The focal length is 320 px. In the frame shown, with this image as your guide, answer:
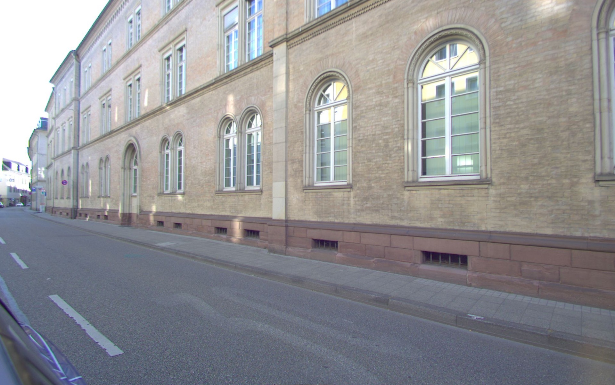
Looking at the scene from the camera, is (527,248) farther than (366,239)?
No

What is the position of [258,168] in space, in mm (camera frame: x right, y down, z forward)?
(-1515, -745, 10929)

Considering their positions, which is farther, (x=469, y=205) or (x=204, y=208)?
(x=204, y=208)

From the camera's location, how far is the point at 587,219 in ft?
14.9

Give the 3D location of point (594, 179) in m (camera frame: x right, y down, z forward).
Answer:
(4.13, -0.17, 4.51)

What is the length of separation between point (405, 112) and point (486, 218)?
251 centimetres

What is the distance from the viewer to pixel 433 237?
598 centimetres

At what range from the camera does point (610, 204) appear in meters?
4.38

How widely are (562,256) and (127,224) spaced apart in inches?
813

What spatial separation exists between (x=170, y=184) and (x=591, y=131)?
14495mm

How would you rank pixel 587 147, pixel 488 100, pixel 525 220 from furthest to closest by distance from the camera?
pixel 488 100, pixel 525 220, pixel 587 147

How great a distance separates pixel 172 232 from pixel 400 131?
11.3 metres

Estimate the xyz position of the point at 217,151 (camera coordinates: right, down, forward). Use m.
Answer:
(-3.22, -1.46, 12.04)

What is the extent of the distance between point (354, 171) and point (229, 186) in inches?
254

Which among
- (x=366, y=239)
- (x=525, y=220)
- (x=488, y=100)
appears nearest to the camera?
(x=525, y=220)

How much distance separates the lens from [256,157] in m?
10.8

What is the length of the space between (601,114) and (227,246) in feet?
30.9

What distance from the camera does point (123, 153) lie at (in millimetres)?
19218

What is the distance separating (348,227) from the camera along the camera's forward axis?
7.35 m

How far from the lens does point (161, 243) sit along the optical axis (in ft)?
38.5

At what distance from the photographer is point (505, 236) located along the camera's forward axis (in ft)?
17.2

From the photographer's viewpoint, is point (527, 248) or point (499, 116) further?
point (499, 116)

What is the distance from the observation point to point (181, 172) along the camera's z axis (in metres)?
14.5
